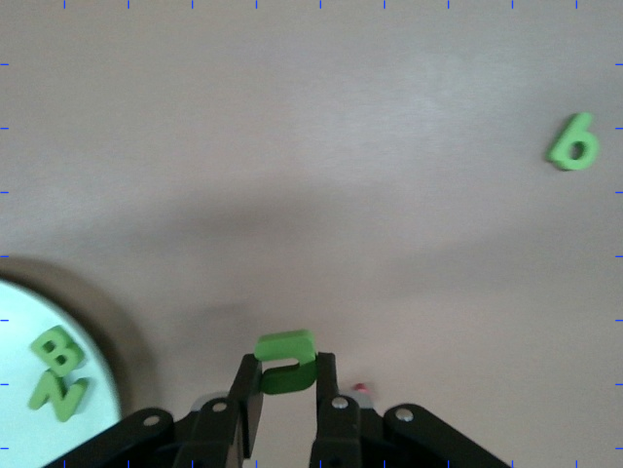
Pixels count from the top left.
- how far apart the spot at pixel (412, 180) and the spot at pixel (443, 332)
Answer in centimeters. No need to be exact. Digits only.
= 11
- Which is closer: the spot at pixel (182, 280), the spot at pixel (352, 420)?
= spot at pixel (352, 420)
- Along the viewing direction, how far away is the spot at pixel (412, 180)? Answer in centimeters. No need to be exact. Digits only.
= 24
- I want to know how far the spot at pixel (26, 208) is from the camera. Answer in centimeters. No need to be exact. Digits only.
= 25
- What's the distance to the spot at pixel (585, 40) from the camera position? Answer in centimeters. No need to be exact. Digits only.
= 23
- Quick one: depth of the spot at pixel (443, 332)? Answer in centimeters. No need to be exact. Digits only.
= 26
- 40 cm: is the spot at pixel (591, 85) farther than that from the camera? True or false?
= false
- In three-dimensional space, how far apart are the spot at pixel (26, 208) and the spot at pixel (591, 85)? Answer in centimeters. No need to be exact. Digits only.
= 37
